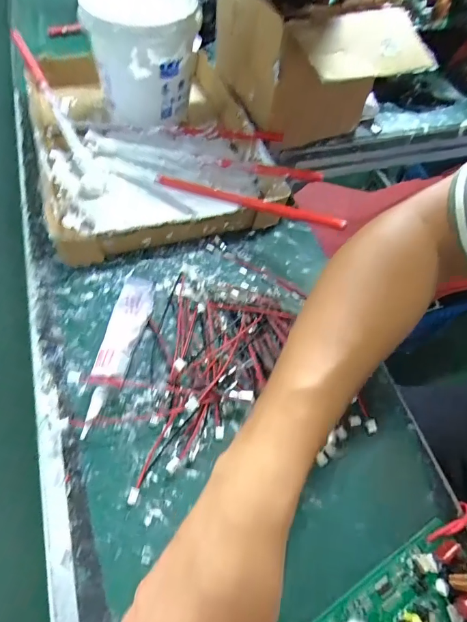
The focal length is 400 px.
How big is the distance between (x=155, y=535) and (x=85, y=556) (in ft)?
0.150

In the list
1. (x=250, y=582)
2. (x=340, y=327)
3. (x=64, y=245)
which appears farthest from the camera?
(x=64, y=245)

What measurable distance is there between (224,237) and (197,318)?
10.0 cm

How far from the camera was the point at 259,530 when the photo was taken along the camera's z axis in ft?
0.603

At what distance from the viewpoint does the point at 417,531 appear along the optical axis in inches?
11.10

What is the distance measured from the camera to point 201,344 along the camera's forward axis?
346 millimetres

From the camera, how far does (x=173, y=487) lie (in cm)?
28.4

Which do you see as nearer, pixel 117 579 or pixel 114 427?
pixel 117 579

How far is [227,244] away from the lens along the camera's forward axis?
0.406 metres

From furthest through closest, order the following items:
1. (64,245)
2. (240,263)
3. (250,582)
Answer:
(240,263)
(64,245)
(250,582)

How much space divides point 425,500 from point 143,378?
237mm

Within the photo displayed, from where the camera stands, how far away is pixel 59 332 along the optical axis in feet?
1.115

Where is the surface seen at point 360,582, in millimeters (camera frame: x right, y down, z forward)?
(84, 180, 262)

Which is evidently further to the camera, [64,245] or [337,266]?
[64,245]

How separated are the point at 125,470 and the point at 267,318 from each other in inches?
6.46

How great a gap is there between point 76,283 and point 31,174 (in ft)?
0.527

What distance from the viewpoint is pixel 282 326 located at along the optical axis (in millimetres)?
343

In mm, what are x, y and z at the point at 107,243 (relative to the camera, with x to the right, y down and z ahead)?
(-117, -62, 369)

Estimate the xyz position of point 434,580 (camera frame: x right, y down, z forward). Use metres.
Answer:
(0.134, 0.180, 0.265)

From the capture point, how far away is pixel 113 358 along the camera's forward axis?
1.001 ft

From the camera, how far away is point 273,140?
0.466 meters

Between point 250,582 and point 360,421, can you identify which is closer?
point 250,582

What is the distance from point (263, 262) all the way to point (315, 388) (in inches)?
8.03
